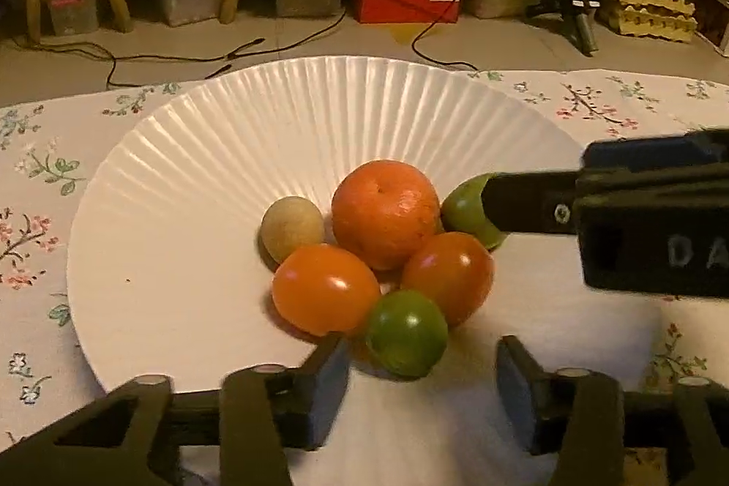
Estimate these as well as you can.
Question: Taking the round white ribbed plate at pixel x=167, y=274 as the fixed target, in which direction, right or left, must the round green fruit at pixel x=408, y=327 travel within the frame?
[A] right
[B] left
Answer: B

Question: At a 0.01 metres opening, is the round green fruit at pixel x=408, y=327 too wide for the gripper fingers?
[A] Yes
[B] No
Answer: A

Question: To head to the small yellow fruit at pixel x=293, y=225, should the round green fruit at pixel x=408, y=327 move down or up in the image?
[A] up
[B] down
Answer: A

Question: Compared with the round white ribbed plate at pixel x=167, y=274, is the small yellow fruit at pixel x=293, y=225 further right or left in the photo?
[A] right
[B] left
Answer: A

